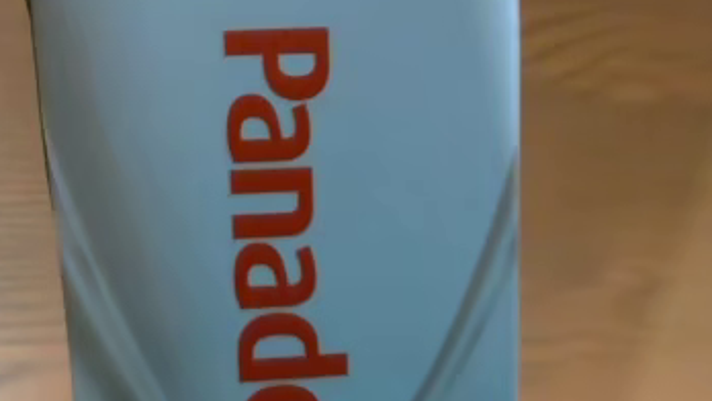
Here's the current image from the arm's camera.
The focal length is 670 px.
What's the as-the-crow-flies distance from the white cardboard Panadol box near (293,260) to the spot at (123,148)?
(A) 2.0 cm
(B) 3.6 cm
(A) 2.0 cm
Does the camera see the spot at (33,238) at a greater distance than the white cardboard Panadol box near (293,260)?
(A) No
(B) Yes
(B) Yes
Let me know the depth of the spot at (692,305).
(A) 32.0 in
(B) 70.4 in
(A) 32.0 in
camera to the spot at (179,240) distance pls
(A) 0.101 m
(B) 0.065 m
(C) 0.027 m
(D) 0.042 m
(B) 0.065 m
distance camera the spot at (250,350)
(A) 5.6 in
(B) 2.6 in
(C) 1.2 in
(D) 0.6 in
(B) 2.6 in
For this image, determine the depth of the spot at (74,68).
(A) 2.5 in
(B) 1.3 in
(A) 2.5 in
